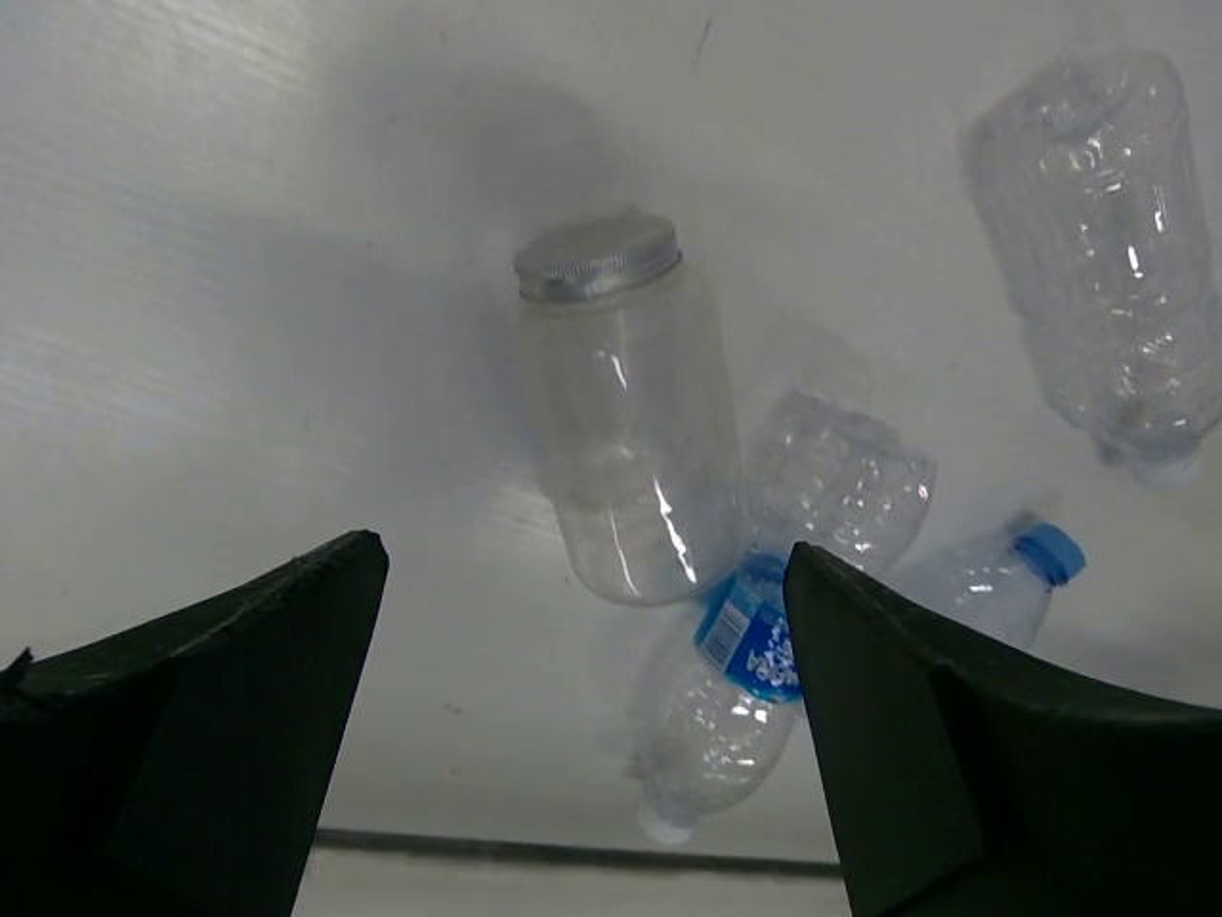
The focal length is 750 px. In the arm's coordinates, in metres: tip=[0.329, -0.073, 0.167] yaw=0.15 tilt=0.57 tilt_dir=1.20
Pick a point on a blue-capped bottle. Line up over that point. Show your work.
Blue-capped bottle: pixel (990, 583)
Going straight down, the gripper lands at: (476, 364)
Gap right in the picture ~ 0.258 m
Gap up in the picture ~ -0.134 m
Picture right, in the arm's axes = (cos(yaw), sin(yaw)) = (cos(0.15), sin(0.15)) = (0.989, 0.149)
Picture up, in the arm's axes = (-sin(yaw), cos(yaw)) = (-0.149, 0.989)
Move = gap right * picture right + gap up * picture up = 0.258 * (0.989, 0.149) + (-0.134) * (-0.149, 0.989) = (0.275, -0.094) m
New position = tip + move = (0.329, -0.073) + (0.275, -0.094) = (0.604, -0.167) m
Length of the move = sqrt(0.275**2 + (-0.094)**2) = 0.291 m
Lined up to begin with (within 0.02 m)? 0.291 >= 0.02, so no
